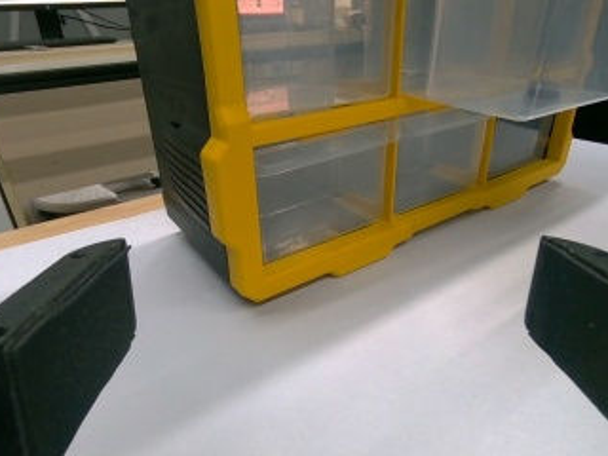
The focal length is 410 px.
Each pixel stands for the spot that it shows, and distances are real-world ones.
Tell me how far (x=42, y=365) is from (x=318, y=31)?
228mm

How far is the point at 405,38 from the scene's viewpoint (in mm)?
276

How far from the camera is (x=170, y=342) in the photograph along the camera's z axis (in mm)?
246

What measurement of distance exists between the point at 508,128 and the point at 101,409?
1.309ft

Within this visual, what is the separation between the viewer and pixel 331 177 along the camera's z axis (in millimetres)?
287

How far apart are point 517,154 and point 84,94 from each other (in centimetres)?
128.0

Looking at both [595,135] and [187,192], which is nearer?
[187,192]

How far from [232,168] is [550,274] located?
16.8 cm

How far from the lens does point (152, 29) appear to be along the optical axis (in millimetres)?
260

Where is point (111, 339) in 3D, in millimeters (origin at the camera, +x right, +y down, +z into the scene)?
(-38, 22, 79)

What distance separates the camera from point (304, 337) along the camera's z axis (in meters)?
0.249

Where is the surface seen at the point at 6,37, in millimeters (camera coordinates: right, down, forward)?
(-1255, -806, 1671)

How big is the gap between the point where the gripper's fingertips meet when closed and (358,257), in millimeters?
196

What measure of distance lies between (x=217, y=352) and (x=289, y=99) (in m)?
0.154

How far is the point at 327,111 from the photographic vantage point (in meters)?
0.256

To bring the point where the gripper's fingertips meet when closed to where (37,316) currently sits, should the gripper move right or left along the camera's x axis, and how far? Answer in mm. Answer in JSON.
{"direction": "left", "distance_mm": 45}

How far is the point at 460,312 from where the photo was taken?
266 millimetres

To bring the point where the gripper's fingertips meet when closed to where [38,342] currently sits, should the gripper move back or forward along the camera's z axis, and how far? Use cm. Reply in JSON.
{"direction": "back", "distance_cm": 5.5}

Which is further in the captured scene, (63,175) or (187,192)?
(63,175)

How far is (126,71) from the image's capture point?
99.8cm

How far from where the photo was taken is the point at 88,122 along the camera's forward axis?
4.246 feet

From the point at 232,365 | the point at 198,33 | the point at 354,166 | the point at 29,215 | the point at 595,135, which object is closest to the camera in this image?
the point at 198,33

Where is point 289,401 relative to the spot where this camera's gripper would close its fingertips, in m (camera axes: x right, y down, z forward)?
(-0.012, 0.080, 0.092)

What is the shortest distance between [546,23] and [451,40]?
0.172 ft

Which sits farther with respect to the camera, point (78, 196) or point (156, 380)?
point (78, 196)

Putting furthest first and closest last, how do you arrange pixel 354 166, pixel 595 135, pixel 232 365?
pixel 595 135 → pixel 354 166 → pixel 232 365

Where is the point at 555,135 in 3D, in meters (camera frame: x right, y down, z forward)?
(0.263, -0.096, 0.441)
